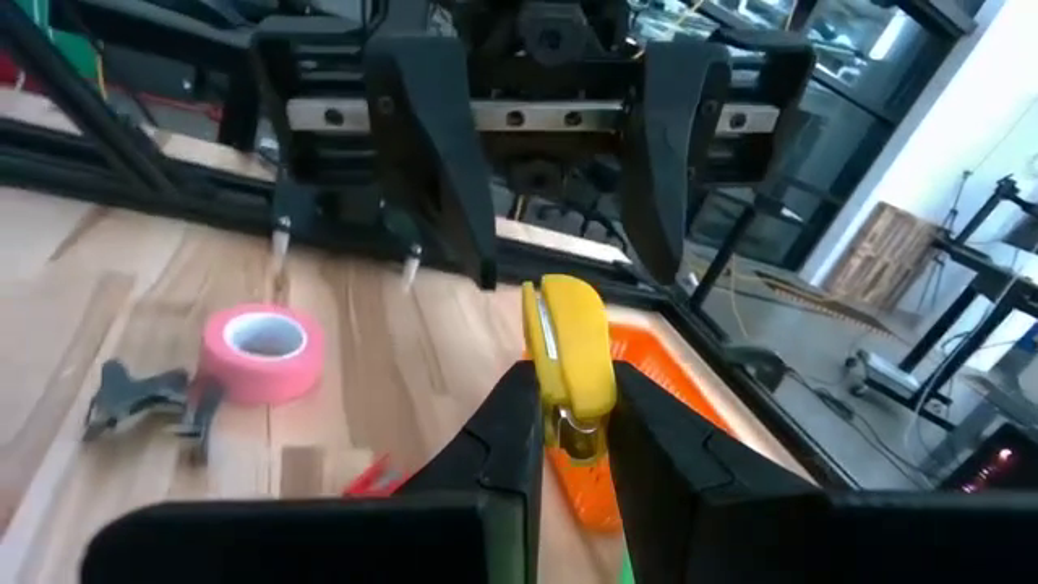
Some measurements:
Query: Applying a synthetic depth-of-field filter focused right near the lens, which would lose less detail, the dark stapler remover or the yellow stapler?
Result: the yellow stapler
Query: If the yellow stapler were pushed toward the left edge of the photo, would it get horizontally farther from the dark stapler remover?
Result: no
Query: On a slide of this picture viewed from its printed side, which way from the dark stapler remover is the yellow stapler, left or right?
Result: right
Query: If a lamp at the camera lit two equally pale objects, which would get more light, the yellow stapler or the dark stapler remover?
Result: the yellow stapler
